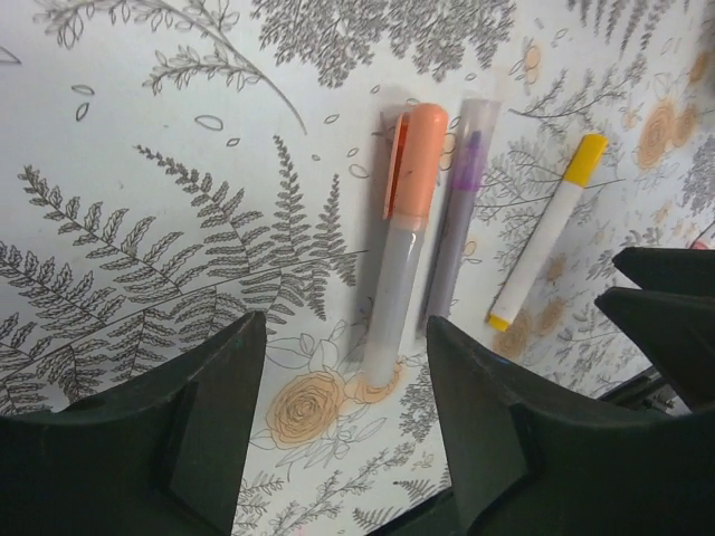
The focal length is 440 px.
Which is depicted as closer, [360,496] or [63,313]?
[63,313]

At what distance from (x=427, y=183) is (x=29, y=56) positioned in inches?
4.83

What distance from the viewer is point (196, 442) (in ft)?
0.271

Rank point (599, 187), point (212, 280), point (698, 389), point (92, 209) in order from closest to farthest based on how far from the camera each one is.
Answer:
point (92, 209) < point (212, 280) < point (698, 389) < point (599, 187)

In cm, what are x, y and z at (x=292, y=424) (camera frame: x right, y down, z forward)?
(-2.6, 6.9, 19.8)

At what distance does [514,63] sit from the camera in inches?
7.74

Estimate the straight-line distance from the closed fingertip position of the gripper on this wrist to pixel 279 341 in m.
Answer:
0.040

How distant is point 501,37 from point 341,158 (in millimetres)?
93

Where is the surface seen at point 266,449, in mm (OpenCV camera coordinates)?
(-37, 79, 195)

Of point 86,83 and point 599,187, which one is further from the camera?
point 599,187

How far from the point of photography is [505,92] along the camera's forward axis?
0.657 ft

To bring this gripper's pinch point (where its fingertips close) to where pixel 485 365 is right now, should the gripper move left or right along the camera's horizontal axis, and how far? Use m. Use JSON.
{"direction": "right", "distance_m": 0.032}

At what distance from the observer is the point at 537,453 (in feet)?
0.202

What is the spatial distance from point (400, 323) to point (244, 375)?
8.5 centimetres

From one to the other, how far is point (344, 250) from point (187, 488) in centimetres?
11.6

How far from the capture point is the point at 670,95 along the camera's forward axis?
0.936 feet

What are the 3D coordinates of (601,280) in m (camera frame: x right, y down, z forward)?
(0.188, 0.007, 0.324)

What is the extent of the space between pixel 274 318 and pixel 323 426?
0.226 feet

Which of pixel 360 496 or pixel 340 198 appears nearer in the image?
pixel 340 198

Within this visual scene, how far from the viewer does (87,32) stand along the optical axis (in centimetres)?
11.0

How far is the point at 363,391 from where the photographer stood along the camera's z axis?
8.58 inches

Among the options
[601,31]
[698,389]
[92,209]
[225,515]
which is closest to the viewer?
[225,515]

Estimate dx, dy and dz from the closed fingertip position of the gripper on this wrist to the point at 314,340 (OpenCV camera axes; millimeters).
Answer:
(-13, 11, 39)

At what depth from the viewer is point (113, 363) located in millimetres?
143

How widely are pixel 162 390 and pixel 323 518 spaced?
19.0 centimetres

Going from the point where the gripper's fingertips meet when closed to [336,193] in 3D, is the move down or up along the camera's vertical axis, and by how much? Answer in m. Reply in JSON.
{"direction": "up", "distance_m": 0.048}

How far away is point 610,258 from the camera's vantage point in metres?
0.319
